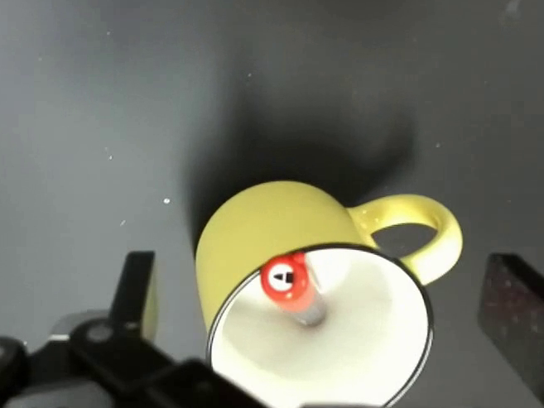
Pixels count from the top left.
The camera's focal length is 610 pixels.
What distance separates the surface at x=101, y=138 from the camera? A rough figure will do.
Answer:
285 millimeters
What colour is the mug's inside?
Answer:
White
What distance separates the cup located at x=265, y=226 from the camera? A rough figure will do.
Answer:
263 millimeters
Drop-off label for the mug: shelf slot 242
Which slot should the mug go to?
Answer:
Shelf slot 242
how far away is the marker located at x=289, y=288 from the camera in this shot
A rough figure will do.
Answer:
212 millimeters
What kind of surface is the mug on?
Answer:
Table
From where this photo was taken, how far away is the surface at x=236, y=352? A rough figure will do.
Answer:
265 millimeters
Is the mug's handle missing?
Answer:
No, it has a handle.
